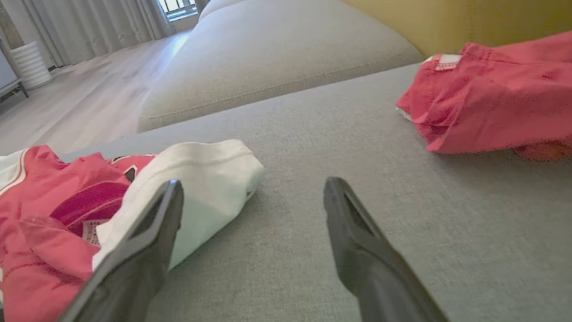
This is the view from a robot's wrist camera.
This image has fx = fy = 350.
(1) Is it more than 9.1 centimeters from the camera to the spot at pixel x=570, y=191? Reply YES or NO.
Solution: YES.
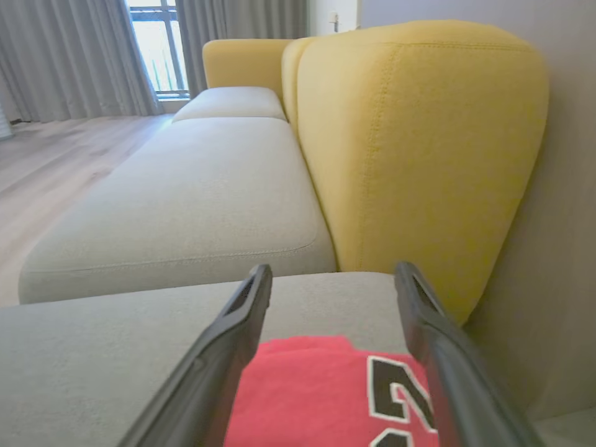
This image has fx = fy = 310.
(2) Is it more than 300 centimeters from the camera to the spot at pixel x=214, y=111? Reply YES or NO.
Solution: NO.
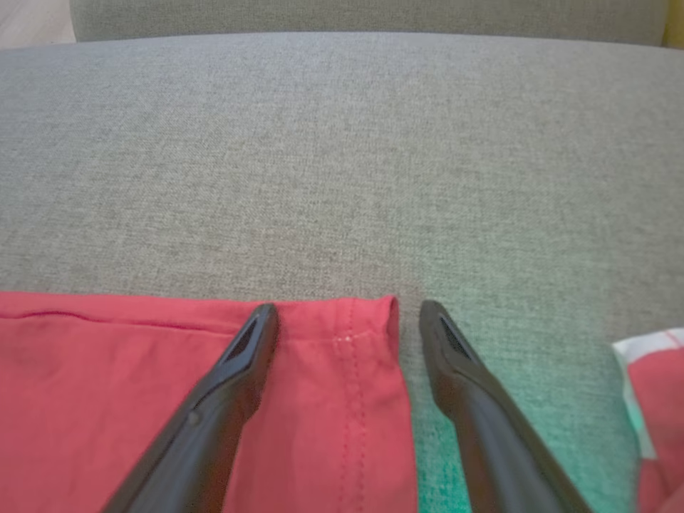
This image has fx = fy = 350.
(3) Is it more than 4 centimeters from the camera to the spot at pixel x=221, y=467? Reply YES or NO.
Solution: YES.
